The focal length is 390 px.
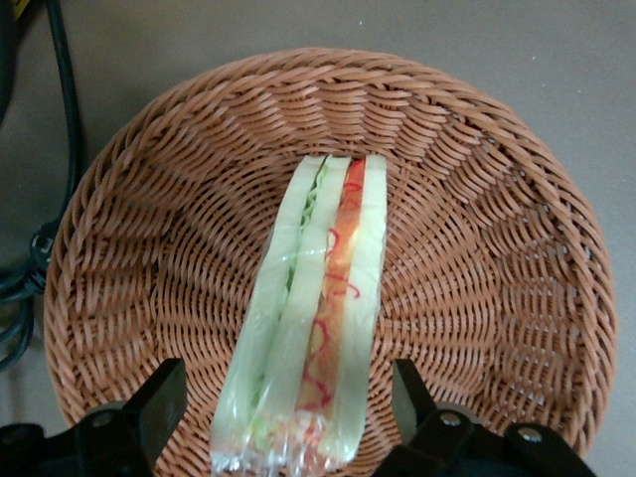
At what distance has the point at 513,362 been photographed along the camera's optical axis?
0.733 ft

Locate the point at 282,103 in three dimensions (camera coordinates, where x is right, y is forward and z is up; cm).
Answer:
(-1.9, 19.7, 7.2)

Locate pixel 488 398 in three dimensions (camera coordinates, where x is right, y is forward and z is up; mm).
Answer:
(101, 232, -94)

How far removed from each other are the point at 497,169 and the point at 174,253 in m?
0.19

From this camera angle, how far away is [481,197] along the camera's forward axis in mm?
210

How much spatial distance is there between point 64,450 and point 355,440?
0.08 m

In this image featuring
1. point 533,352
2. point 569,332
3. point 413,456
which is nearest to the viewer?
point 413,456

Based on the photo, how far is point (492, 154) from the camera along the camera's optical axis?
0.611ft

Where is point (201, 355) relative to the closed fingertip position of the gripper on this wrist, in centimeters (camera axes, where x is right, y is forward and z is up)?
(-6.4, 8.3, -1.9)

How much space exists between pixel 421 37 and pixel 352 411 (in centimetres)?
20.7

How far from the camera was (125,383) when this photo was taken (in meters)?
0.23

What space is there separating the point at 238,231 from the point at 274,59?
10.1 centimetres

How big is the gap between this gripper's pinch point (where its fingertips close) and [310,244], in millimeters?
53

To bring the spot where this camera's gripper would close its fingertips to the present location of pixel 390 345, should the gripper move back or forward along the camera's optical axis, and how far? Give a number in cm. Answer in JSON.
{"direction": "forward", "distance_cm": 7.1}

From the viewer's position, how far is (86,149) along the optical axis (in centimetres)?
24.5

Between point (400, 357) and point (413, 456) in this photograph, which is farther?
point (400, 357)

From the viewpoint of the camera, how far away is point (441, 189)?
0.22 metres

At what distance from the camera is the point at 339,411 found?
127 millimetres

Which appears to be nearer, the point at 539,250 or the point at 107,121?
the point at 539,250

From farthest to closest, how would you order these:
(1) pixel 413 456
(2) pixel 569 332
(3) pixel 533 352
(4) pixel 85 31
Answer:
1. (4) pixel 85 31
2. (3) pixel 533 352
3. (2) pixel 569 332
4. (1) pixel 413 456

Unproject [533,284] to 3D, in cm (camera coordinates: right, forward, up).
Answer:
(11.6, 20.9, -2.2)

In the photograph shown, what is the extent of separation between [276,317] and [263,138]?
4.52 inches

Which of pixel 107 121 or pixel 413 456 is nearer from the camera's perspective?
pixel 413 456

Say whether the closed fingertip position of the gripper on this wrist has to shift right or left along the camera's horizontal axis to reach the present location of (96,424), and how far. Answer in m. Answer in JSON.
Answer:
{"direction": "left", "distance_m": 0.049}

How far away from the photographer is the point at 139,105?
23.9 cm

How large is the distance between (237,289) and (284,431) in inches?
5.09

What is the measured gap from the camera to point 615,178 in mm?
228
